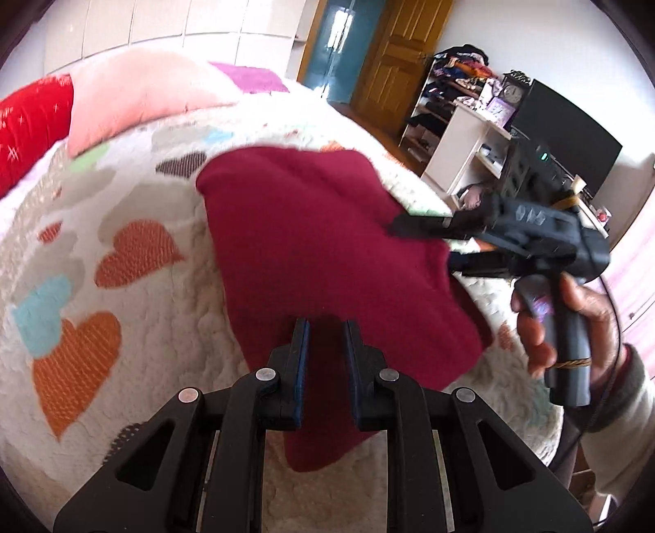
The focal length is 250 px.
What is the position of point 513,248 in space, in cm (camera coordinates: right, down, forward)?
(11.0, -1.2, 11.5)

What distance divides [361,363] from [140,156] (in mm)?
402

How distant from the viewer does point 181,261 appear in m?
0.191

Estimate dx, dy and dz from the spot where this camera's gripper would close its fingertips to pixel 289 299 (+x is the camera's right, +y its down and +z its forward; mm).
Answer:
(-18, -19, 3)

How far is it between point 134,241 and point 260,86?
645 mm

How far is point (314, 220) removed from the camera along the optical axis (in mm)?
162

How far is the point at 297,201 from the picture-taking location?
6.64 inches

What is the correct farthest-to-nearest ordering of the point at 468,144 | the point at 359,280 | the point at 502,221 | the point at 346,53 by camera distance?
the point at 346,53, the point at 468,144, the point at 359,280, the point at 502,221

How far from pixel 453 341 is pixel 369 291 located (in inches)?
2.58

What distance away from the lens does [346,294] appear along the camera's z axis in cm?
14.3

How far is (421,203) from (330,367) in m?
0.316

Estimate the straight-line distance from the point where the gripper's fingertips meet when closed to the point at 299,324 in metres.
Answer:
0.027

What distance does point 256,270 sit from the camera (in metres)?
0.137

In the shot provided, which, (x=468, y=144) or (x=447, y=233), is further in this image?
(x=468, y=144)

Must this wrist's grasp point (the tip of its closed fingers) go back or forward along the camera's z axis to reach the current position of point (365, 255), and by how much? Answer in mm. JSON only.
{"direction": "forward", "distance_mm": 29}

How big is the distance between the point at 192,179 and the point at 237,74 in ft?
2.095

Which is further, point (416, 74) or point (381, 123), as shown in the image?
point (381, 123)

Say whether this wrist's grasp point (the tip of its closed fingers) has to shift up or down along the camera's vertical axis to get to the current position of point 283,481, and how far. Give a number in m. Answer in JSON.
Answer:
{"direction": "down", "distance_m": 0.089}

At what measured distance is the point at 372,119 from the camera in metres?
2.504

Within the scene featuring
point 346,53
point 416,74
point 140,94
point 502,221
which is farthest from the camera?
point 346,53

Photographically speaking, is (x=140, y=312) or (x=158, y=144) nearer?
(x=140, y=312)

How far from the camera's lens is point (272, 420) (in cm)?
6.2

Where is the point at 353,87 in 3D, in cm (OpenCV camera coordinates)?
(40.4, -242.4, 272.9)

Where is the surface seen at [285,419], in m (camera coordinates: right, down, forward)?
(-0.011, 0.043, 0.062)

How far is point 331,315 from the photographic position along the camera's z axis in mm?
135

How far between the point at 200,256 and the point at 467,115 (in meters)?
1.673

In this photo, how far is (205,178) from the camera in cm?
18.7
